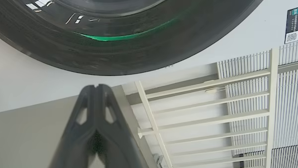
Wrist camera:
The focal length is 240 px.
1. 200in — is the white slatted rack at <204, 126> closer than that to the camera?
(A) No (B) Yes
(B) Yes
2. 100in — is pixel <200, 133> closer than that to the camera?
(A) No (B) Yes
(B) Yes
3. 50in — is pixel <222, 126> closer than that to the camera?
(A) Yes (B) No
(B) No
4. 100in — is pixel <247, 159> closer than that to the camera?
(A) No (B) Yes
(B) Yes
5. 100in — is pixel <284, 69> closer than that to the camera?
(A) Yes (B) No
(A) Yes
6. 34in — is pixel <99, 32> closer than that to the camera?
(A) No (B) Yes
(B) Yes
